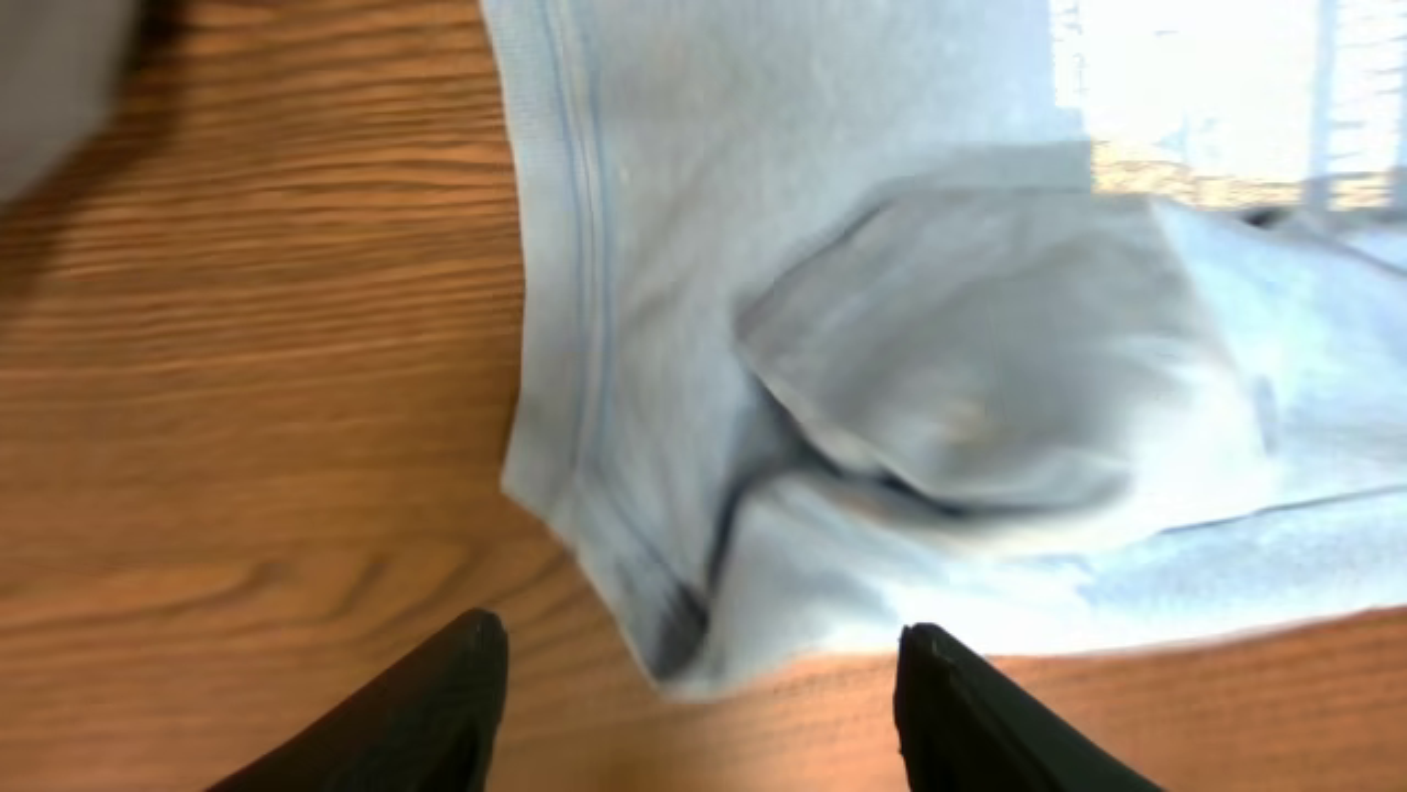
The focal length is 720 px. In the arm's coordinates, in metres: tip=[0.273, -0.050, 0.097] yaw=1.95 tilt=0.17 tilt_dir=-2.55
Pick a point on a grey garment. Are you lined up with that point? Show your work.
Grey garment: at (67, 36)
Going straight down, the gripper lands at: (717, 409)
Error right in the picture ≈ -0.132 m
Error up in the picture ≈ 0.087 m
Picture right, in the arm's axes = (cos(yaw), sin(yaw)) = (cos(1.95), sin(1.95)) = (-0.370, 0.929)
Picture up, in the arm's axes = (-sin(yaw), cos(yaw)) = (-0.929, -0.370)
Move = error right × picture right + error up × picture up = -0.132 × (-0.370, 0.929) + 0.087 × (-0.929, -0.370) = (-0.032, -0.155) m
Goal = tip + move = (0.273, -0.050) + (-0.032, -0.155) = (0.241, -0.205) m
Distance to move = √((-0.032)² + (-0.155)²) = 0.158 m
Lined up (within 0.02 m)? 0.158 ≥ 0.02, so no
